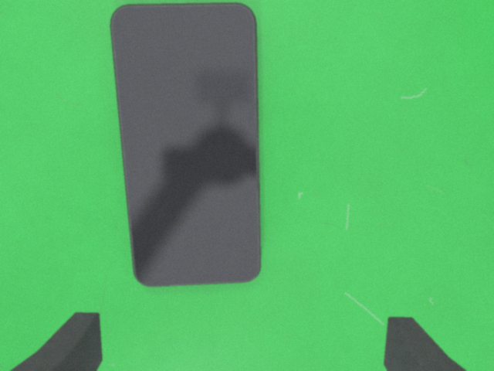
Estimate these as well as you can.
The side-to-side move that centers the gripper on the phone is 3.0 cm left.
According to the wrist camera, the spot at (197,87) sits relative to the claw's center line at 7.6 cm up.
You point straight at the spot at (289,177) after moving 2.6 cm right and 2.6 cm up.
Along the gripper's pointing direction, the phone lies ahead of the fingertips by 11.2 cm.
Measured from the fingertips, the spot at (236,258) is 11.7 cm away.
